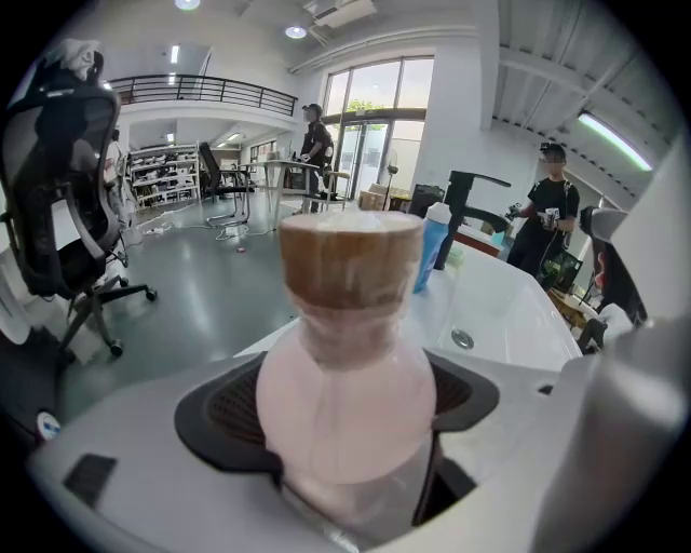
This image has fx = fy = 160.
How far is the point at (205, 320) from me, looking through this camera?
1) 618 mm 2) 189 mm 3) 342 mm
1)
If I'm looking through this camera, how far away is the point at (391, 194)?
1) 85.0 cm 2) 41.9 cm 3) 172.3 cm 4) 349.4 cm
4)
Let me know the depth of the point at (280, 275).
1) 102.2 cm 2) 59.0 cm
1)
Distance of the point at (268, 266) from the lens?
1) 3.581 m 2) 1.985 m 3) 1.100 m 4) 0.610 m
3)
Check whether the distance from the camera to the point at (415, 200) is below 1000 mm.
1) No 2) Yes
1)
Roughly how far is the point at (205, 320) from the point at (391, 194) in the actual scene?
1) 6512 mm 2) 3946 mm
2)
